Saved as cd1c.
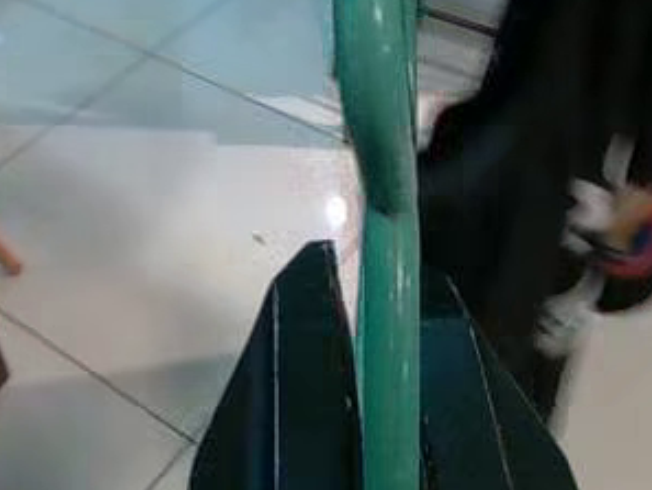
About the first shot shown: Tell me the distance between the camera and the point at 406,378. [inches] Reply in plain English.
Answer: It's roughly 2.8 in from the lens.
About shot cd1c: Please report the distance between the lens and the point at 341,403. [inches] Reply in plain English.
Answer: Somewhere near 2.9 in.
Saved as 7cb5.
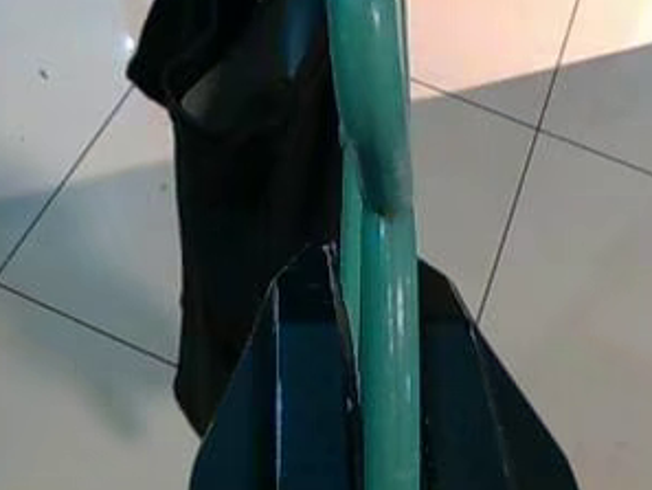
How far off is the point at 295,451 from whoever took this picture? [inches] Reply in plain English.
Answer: The point at 295,451 sits about 2.8 in away.
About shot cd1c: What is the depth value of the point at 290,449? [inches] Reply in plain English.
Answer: About 2.7 in.
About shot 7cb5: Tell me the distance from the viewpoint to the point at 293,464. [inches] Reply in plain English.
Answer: Approximately 2.8 in.
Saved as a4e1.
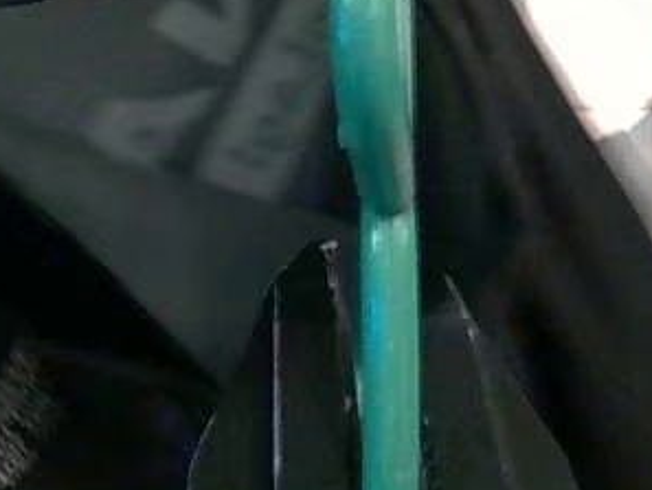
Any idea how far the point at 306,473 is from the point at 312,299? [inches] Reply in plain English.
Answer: Roughly 0.8 in.
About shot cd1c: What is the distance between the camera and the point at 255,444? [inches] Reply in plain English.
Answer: I'd say 2.8 in.
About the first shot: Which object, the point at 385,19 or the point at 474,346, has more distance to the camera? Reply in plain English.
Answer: The point at 474,346 is farther.
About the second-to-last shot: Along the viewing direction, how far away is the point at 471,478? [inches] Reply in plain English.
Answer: Maybe 2.8 in.
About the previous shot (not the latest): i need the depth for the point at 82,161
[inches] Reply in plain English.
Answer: Around 43.8 in.
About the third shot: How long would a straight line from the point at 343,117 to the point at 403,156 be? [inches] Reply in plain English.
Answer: roughly 0.2 in
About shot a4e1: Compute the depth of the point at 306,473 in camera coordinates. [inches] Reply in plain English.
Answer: 2.8 in or so.
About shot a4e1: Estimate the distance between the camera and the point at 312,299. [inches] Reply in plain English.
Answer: 3.4 in or so.
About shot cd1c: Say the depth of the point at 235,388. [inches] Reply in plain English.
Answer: Depth: 3.1 in.
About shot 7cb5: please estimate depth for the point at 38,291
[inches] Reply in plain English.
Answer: It's 40.0 in away.
